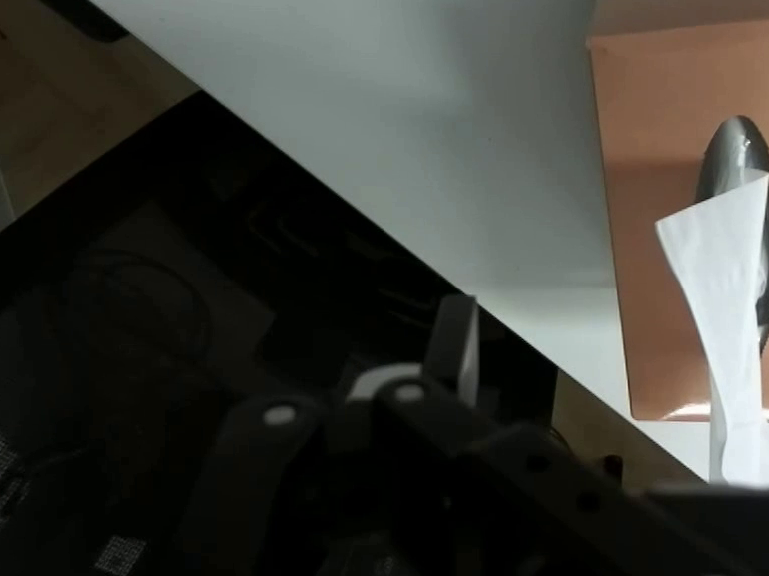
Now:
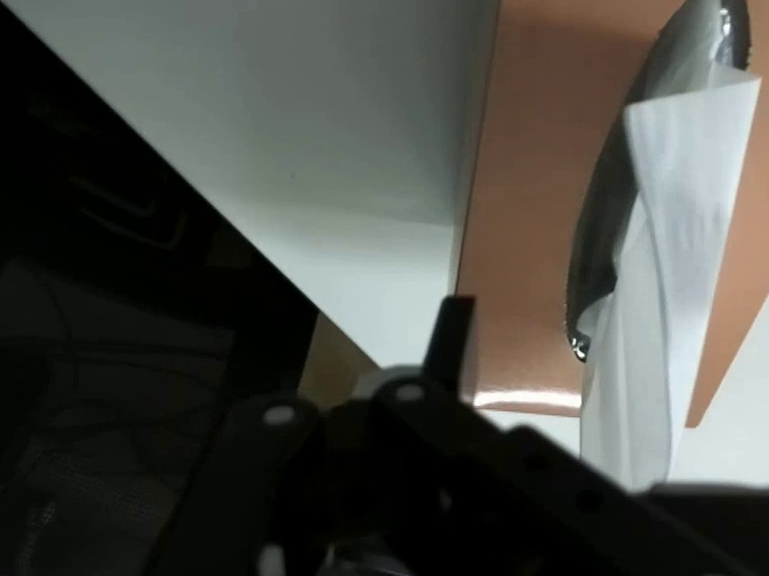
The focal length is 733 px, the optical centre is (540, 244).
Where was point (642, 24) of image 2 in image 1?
[693, 151]
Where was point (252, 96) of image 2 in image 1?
[482, 219]
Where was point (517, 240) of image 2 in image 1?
[654, 296]
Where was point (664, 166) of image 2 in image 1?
[690, 248]
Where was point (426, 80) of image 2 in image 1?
[595, 186]
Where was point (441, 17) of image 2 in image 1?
[596, 143]
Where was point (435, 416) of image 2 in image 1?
on the gripper
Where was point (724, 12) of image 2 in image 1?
[742, 135]
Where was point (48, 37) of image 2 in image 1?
[359, 206]
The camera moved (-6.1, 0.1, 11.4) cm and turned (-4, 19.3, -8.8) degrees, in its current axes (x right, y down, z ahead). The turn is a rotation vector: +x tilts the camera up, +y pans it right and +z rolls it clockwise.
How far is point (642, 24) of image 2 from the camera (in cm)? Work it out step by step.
Match in image 1: (693, 151)
Lens distortion: small
With the camera's turn undone = (693, 151) rotated by (4, -19.3, 8.8) degrees = (461, 106)
Shift in x = 461 - 642 = -181 px
Pixels from centre = 461 - 540 = -79 px
Depth = (focal length * move right - pixels from centre * move ahead) / shift = (733 * (-6.1) - (-79) * 11.4) / (-181) = (-4471.3 - (-900.6)) / (-181) = -3570.7 / (-181) = 19.7 cm
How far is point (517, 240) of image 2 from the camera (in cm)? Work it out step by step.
Match in image 1: (654, 296)
Lens distortion: small
With the camera's turn undone = (654, 296) rotated by (4, -19.3, 8.8) degrees = (400, 242)
Shift in x = 400 - 517 = -117 px
Pixels from centre = 400 - 540 = -140 px
Depth = (focal length * move right - pixels from centre * move ahead) / shift = (733 * (-6.1) - (-140) * 11.4) / (-117) = (-4471.3 - (-1596)) / (-117) = -2875.3 / (-117) = 24.6 cm
